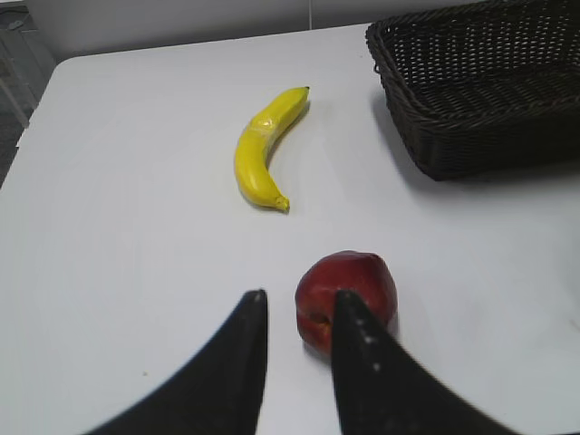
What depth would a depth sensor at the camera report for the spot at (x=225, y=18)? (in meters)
approx. 0.650 meters
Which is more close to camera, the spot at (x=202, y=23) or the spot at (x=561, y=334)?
the spot at (x=561, y=334)
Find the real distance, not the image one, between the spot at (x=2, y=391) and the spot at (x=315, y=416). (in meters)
approx. 0.236 meters
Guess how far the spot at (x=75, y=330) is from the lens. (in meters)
approx. 0.364 meters
